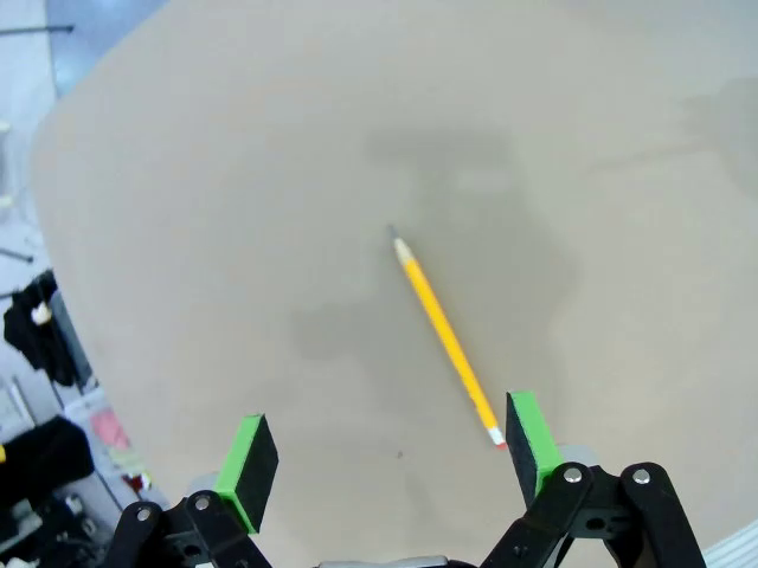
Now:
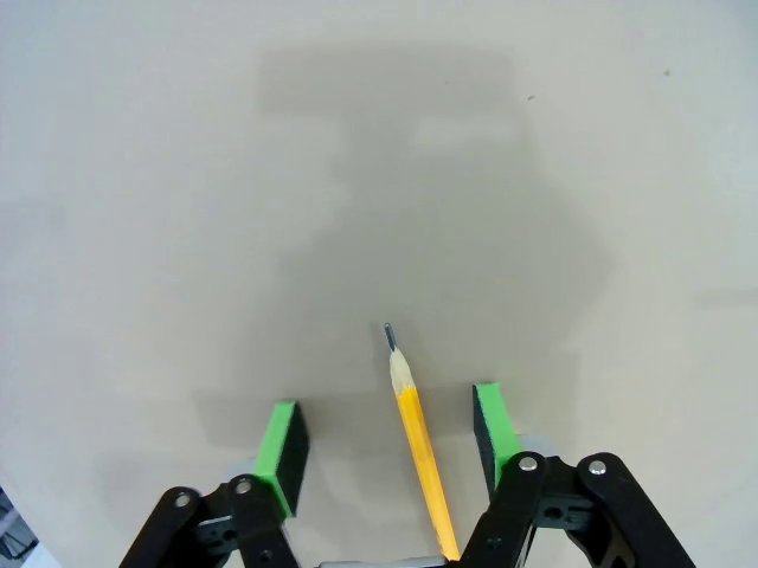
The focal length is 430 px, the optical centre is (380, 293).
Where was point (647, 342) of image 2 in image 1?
[557, 206]
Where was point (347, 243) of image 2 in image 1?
[362, 190]
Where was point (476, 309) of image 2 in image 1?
[438, 208]
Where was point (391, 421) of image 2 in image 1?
[410, 291]
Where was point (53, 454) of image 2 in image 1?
[190, 395]
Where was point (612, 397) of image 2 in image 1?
[548, 248]
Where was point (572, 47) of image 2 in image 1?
[450, 59]
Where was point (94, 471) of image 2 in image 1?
[223, 396]
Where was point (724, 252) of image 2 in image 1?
[592, 137]
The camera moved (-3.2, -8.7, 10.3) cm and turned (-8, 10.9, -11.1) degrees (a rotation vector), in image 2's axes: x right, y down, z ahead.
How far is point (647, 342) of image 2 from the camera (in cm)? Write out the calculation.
Same point in image 1: (557, 206)
Lens distortion: too large to triangulate
Depth ≈ 14.1 cm
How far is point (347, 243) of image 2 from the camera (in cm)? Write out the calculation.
Same point in image 1: (362, 190)
Lens distortion: small
Corrected for the turn = (362, 190) rotated by (8, -10.9, 11.1) degrees = (304, 111)
Disparity in y = 111 - 243 = -132 px
Pixels from centre = 111 - 293 = -182 px
Depth = (focal length × move down - pixels from centre × move ahead) / disparity = (430 × (-8.7) - (-182) × 10.3) / (-132) = (-3741 - (-1874.6)) / (-132) = -1866.4 / (-132) = 14.1 cm
